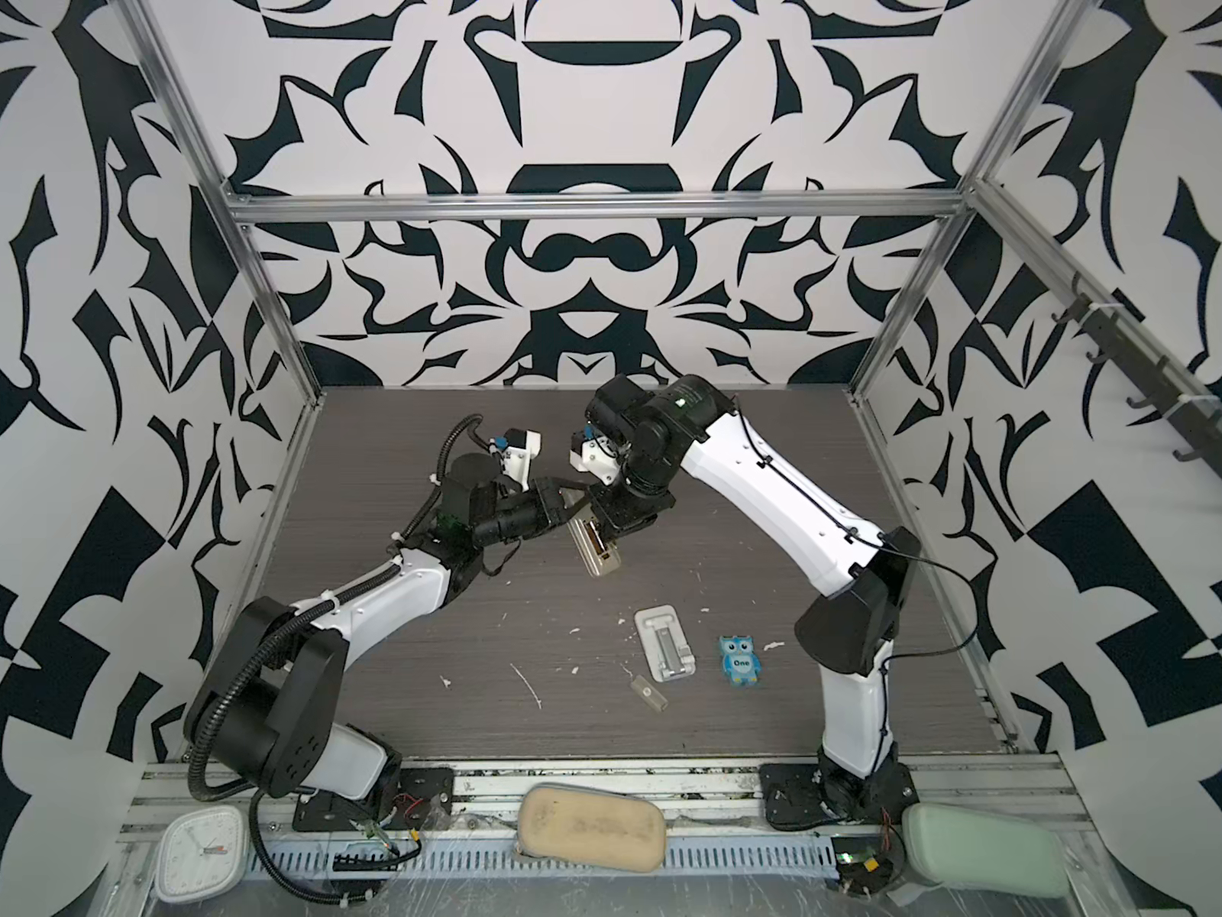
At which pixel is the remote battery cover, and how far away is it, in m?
(641, 685), 0.844 m
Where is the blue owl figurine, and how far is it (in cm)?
(740, 662), 85.1 cm
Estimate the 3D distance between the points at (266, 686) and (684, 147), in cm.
89.0
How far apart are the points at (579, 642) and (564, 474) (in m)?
0.293
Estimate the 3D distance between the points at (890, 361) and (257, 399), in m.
1.243
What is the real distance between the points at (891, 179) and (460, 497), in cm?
86.8
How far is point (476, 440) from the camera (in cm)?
77.5
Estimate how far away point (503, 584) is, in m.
0.950
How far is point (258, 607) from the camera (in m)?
0.470
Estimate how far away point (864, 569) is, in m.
0.483
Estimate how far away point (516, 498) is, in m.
0.744
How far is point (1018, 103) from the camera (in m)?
0.822
